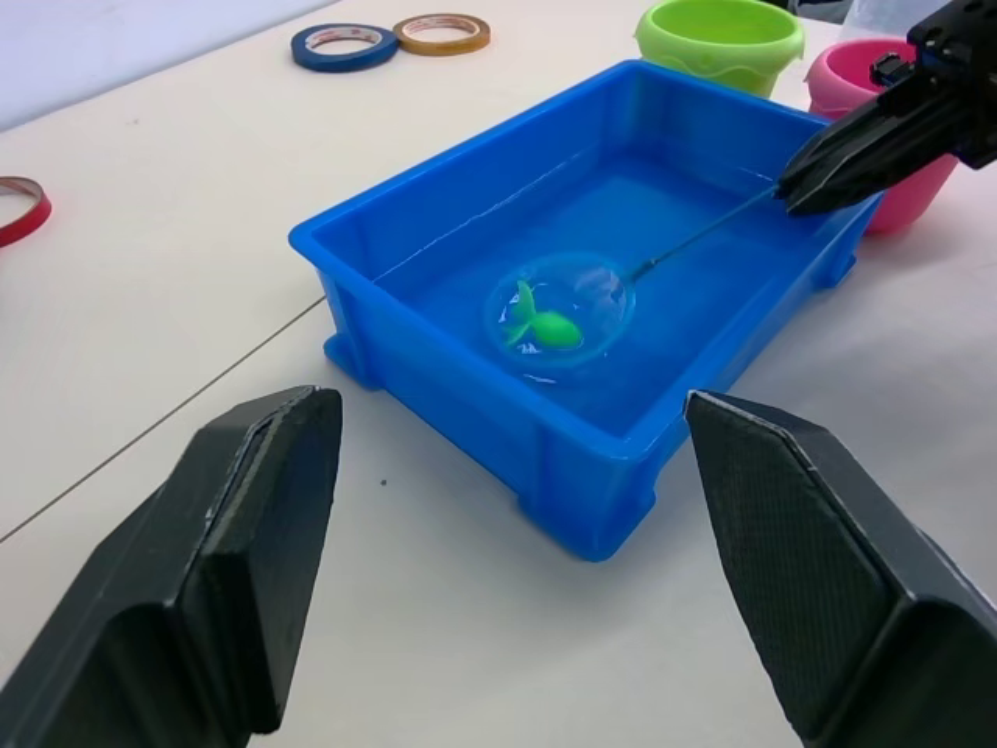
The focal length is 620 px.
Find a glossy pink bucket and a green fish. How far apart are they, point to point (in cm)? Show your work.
Glossy pink bucket: pixel (838, 81), depth ~ 30.1 cm
Green fish: pixel (555, 331), depth ~ 28.4 cm
Offset in the image plane ~ 19.1 cm
Depth offset = 30.1 - 28.4 = 1.7 cm
Distance = sqrt(offset in the image plane**2 + depth offset**2) = sqrt(19.1**2 + 1.7**2) = 19.2 cm
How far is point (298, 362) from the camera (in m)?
0.300
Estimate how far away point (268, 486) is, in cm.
6.4
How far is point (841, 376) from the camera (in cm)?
29.0
